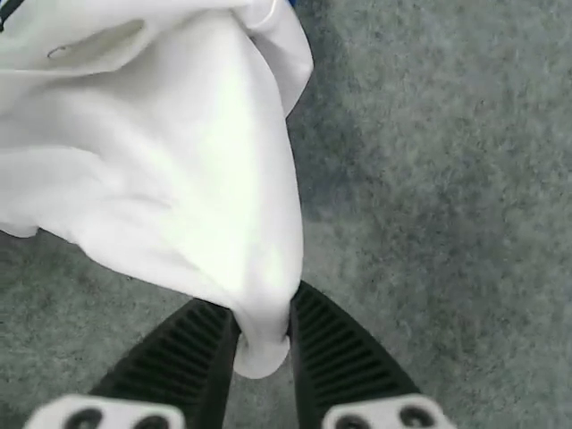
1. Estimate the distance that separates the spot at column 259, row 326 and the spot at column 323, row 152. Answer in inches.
6.2 inches.
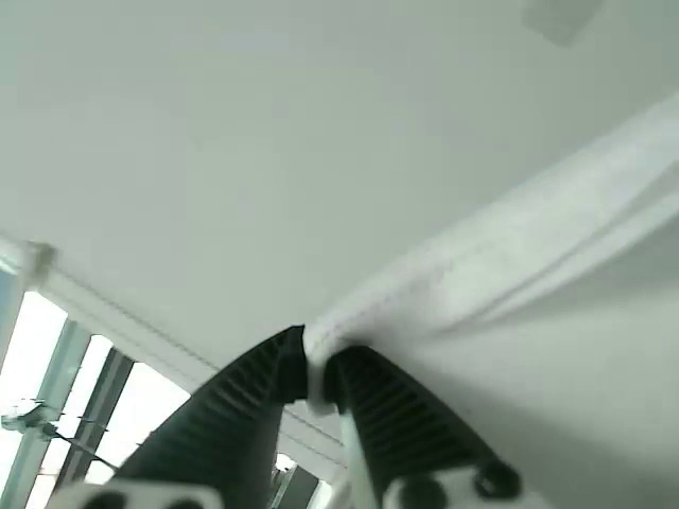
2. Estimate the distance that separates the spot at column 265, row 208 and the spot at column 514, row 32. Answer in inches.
13.3 inches.
